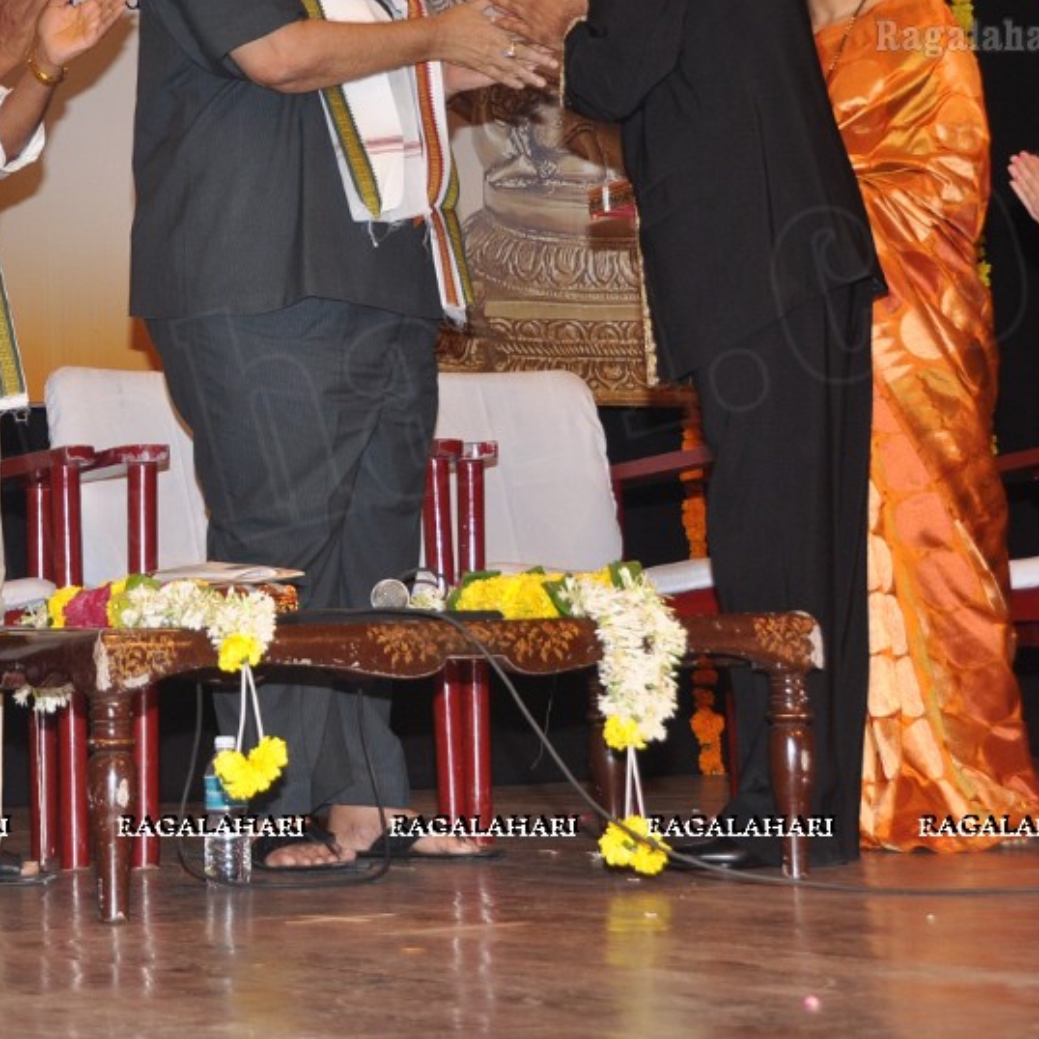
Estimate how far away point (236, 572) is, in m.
3.332
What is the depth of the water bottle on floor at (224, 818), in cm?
359.6
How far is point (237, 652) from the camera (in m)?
3.176
